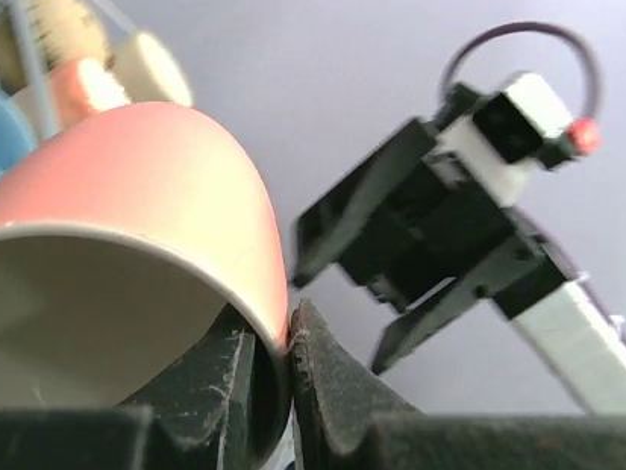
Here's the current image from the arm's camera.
Does the spot at pixel [546, 146] lie beyond 16 cm of the camera?
[A] No
[B] Yes
B
For the spot at pixel [466, 331] and the spot at pixel [505, 293], whose distance to the camera is larger?
[A] the spot at pixel [466, 331]
[B] the spot at pixel [505, 293]
A
Tell which is farther away: the spot at pixel [356, 99] or the spot at pixel [411, 455].
[A] the spot at pixel [411, 455]
[B] the spot at pixel [356, 99]
B
Tell me the distance from the camera to the spot at pixel [600, 138].
[A] 141.6 cm
[B] 267.5 cm
[C] 505.6 cm
[D] 74.9 cm
D
What's the depth to the spot at pixel [393, 29]?
[A] 31.2 cm
[B] 49.1 cm
[C] 19.8 cm
[D] 77.3 cm
D
need distance the spot at pixel [546, 146] to the spot at pixel [600, 138]
[A] 47.4 cm
[B] 76.2 cm
[C] 122.6 cm
[D] 29.5 cm
A
